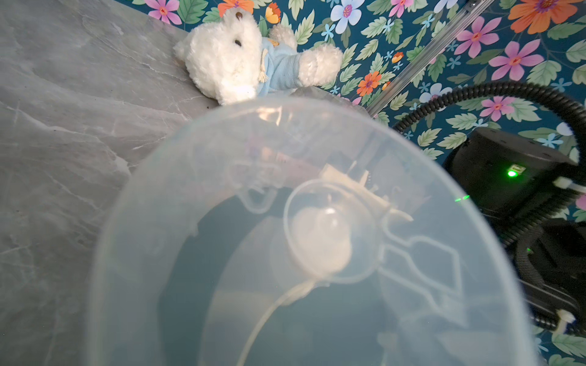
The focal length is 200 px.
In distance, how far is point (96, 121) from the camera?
0.217 metres

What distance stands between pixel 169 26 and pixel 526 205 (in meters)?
0.546

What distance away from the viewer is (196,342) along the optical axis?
89 millimetres

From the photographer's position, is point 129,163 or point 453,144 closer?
point 129,163

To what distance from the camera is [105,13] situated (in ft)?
1.013

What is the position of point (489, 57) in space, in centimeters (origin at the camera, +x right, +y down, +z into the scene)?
(56.2, -32.2, 55.6)

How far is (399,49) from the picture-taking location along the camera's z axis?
0.626 m

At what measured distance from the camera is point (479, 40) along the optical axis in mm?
568

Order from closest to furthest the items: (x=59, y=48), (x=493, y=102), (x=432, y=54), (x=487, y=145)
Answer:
(x=487, y=145) < (x=59, y=48) < (x=493, y=102) < (x=432, y=54)

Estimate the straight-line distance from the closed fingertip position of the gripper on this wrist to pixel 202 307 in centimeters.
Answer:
3.9

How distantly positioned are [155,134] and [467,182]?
0.324 m

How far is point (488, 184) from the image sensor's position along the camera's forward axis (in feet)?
0.556

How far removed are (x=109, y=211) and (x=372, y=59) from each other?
72.8 centimetres

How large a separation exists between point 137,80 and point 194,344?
1.024ft

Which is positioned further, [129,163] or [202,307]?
[129,163]

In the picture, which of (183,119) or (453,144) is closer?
(183,119)

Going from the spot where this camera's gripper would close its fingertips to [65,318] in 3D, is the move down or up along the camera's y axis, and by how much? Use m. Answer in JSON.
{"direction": "down", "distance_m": 0.035}

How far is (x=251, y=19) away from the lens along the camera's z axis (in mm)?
296

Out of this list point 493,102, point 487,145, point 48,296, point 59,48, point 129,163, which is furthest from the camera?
point 493,102

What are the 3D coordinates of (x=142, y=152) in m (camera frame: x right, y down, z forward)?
(-0.155, -0.034, 0.227)

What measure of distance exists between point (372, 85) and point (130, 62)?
700mm

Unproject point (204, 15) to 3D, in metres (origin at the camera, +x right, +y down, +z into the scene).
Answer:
(-0.157, -0.315, 0.407)

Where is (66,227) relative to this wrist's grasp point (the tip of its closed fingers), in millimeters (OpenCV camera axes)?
(-172, -18, 67)

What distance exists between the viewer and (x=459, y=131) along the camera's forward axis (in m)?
0.610

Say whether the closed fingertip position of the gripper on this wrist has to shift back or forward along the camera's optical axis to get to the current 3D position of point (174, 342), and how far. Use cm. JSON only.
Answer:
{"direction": "back", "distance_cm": 2.7}

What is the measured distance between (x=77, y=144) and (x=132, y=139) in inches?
1.78

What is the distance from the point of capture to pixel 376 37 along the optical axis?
0.572 m
